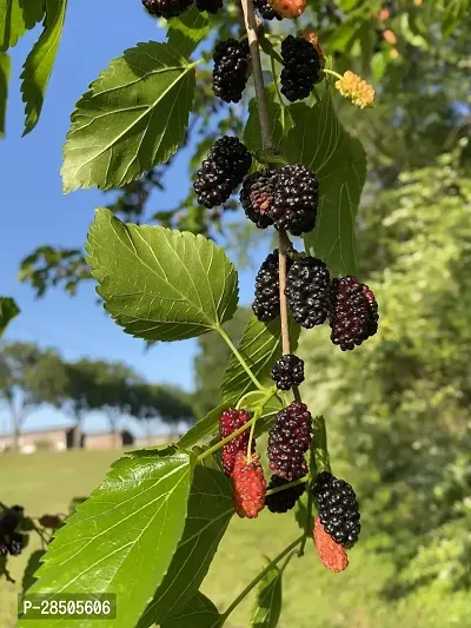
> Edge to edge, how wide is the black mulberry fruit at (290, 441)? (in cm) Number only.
1.2
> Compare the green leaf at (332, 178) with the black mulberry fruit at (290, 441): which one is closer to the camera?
black mulberry fruit
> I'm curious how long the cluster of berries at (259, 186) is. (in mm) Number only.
39
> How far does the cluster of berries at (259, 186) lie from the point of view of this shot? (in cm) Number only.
32.5
